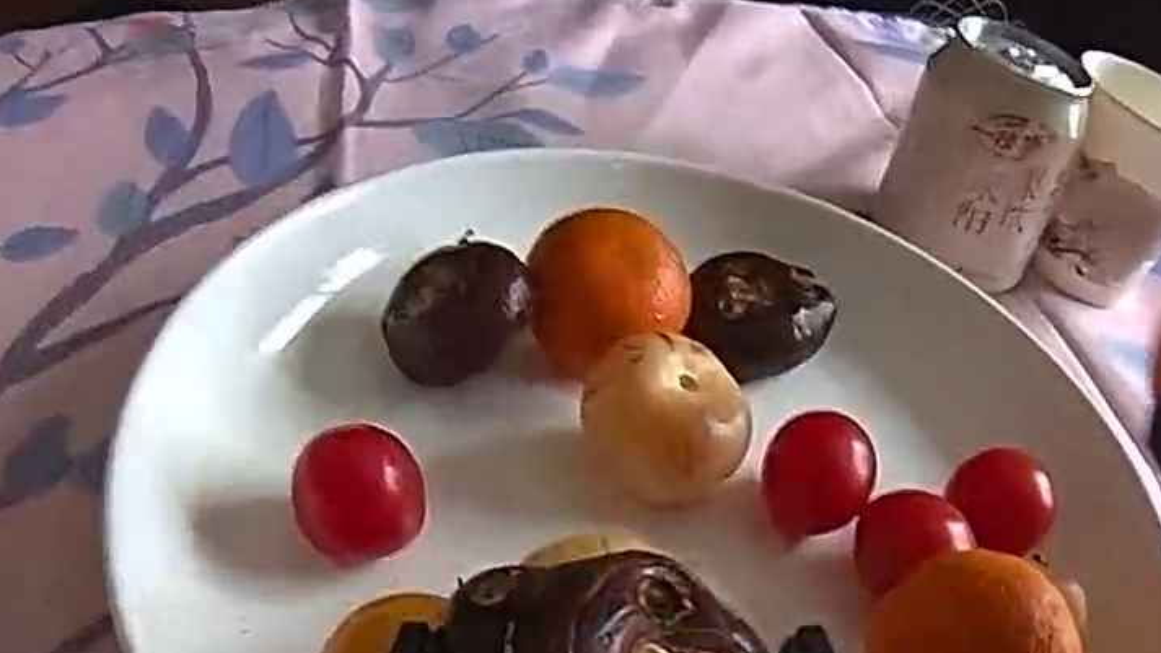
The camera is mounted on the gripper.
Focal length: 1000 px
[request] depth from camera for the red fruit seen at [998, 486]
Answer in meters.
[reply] Close to 0.242 meters.
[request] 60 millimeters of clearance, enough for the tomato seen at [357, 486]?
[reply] Yes
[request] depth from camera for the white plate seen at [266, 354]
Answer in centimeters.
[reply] Looks like 23.9 centimeters.
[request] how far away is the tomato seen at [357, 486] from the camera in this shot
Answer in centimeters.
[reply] That's 20.4 centimeters.
